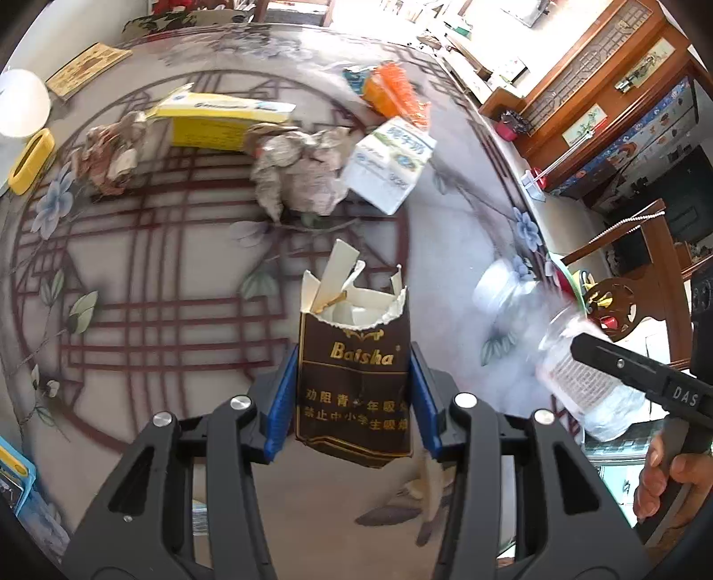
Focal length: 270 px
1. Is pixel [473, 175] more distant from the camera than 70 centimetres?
no
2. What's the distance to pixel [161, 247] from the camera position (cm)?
17.1 centimetres
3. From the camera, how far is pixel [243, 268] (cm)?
18.8 centimetres
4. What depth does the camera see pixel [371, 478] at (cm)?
16.2 centimetres
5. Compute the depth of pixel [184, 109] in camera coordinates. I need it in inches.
6.2 inches
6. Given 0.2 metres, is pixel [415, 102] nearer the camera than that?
no
